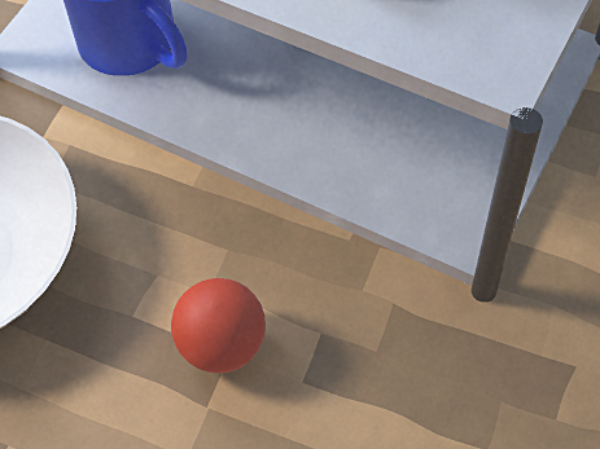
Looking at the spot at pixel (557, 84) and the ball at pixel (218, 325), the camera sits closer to the ball at pixel (218, 325).
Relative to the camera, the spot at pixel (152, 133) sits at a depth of seventy-eight centimetres.
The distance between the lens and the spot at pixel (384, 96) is seventy-nine centimetres.
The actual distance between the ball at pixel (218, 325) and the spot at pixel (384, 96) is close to twenty-two centimetres.
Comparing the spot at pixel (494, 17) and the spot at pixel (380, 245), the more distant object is the spot at pixel (380, 245).
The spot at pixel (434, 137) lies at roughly seventy-eight centimetres from the camera.
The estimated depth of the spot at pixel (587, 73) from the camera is eighty centimetres.
